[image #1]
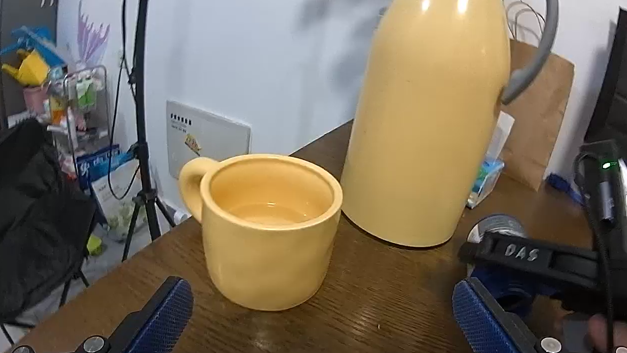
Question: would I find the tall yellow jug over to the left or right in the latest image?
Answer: right

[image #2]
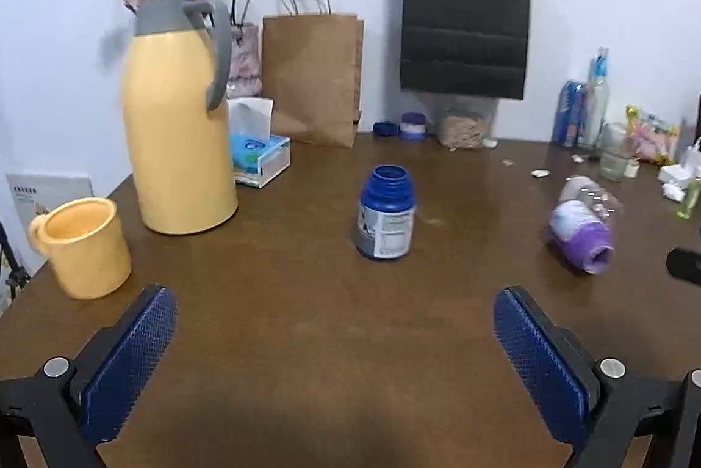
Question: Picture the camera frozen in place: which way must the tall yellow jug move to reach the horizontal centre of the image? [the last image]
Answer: right

